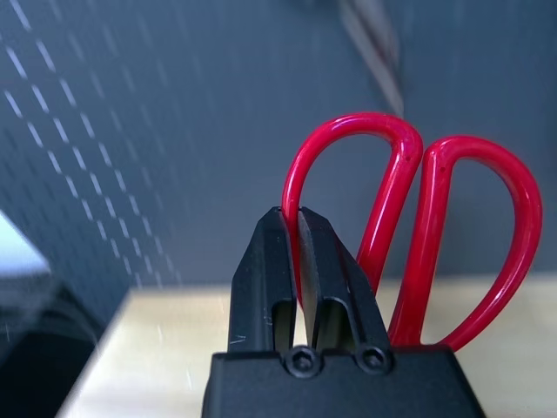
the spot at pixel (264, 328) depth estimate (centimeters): 7.4
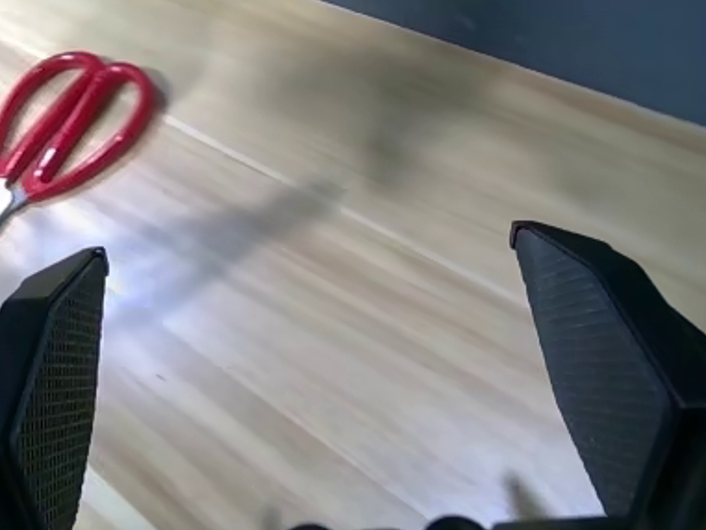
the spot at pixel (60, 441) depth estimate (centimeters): 9.5
